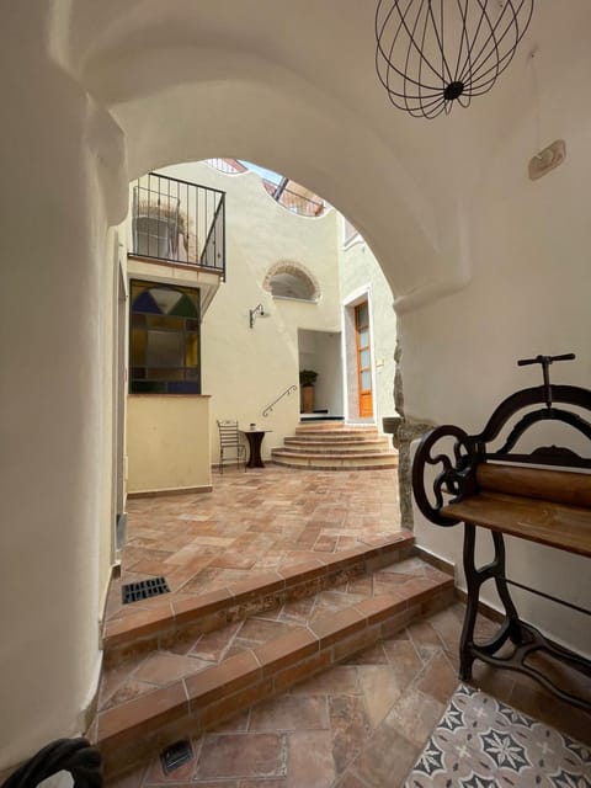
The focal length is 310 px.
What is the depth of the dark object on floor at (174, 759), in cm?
106.6
